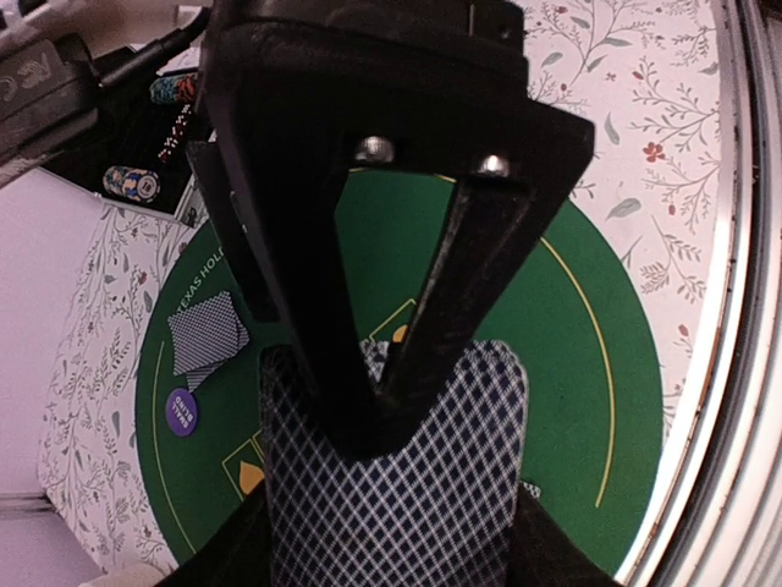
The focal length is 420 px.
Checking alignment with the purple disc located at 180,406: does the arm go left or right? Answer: left
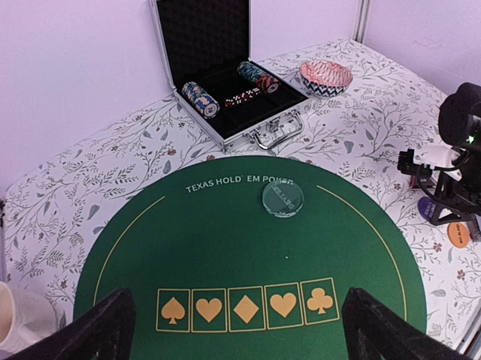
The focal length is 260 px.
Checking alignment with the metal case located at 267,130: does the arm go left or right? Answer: right
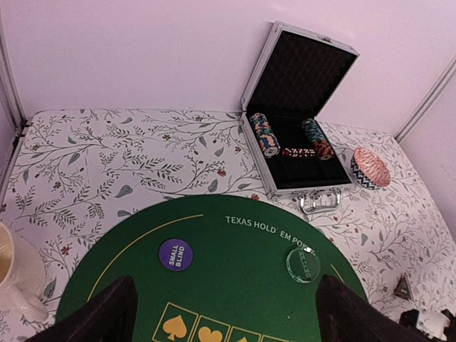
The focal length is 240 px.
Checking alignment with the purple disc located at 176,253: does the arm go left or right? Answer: left
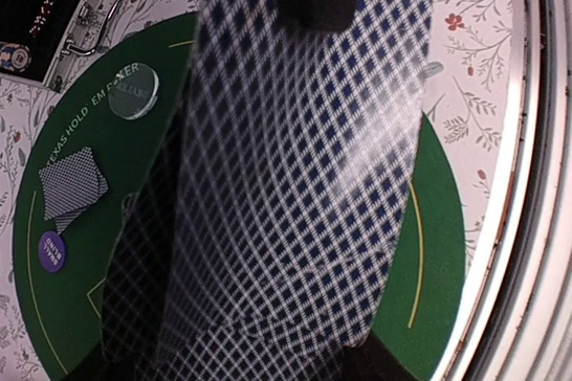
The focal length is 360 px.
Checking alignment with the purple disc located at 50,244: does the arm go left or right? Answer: left
